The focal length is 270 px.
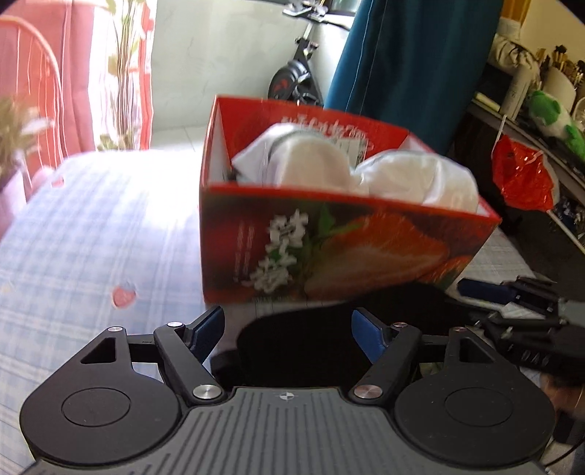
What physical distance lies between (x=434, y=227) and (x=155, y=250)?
0.927 ft

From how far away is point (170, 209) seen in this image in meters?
0.329

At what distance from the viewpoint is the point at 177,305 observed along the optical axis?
0.236m

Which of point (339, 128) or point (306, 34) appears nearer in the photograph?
point (339, 128)

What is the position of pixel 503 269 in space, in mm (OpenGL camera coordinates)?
(406, -43, -398)

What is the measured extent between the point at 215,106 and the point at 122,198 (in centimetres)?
17.9

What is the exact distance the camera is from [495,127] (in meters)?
0.456

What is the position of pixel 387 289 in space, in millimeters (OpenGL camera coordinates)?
(105, -45, -273)

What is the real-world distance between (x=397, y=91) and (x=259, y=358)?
51.5 centimetres

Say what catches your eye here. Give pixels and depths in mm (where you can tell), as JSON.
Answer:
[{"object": "teal curtain", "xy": [413, 55], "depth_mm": 381}, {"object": "red plastic bag", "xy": [523, 175]}, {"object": "checked tablecloth", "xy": [91, 234], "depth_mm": 268}, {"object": "red strawberry-print box", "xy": [329, 241], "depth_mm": 209}]

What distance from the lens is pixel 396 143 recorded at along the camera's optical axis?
40.1 centimetres

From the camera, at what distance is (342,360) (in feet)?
0.704

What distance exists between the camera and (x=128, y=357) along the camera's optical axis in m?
0.069

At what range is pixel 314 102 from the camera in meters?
1.206

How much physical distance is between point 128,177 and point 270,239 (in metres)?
0.308

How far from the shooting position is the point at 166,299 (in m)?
0.238

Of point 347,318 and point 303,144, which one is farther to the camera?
point 347,318

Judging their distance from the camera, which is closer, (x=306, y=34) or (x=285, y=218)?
(x=285, y=218)
